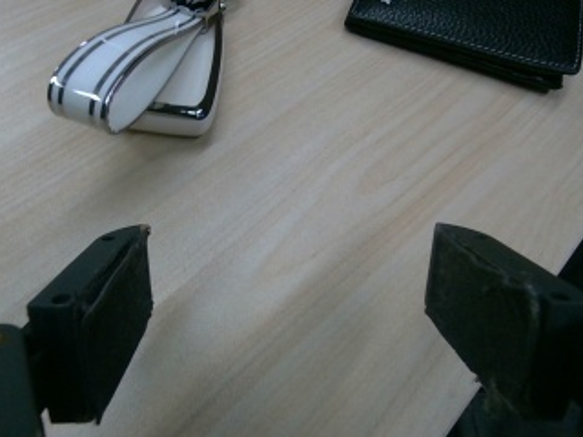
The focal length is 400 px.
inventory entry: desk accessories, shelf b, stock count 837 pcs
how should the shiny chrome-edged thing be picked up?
gently, so the shiny finish doesn't get scratched
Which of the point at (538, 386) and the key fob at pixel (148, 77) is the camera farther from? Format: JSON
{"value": "key fob at pixel (148, 77)"}
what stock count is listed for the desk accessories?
837 pcs
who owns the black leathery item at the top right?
can't tell from the photo
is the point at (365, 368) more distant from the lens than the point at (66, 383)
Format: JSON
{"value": true}
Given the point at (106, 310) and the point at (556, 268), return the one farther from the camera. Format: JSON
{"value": "point at (556, 268)"}
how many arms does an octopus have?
eight
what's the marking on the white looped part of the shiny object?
it has dark silvery stripes running along it.
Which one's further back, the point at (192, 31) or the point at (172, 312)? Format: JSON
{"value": "point at (192, 31)"}
